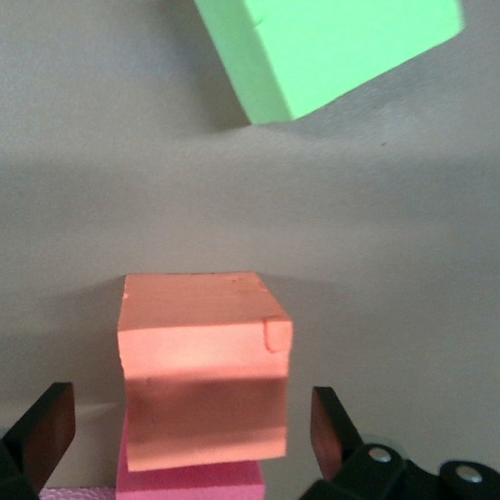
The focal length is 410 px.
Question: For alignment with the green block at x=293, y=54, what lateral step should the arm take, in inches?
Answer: Looks like 1.3 inches to the right.

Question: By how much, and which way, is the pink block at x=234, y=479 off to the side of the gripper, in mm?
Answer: 17 millimetres to the right.

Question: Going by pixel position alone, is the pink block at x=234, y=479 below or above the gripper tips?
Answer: The pink block at x=234, y=479 appears below the gripper tips in the shot.

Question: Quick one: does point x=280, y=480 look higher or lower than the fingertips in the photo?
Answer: In the photo, point x=280, y=480 appears lower than the fingertips.

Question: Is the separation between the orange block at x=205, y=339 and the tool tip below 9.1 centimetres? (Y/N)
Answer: Y

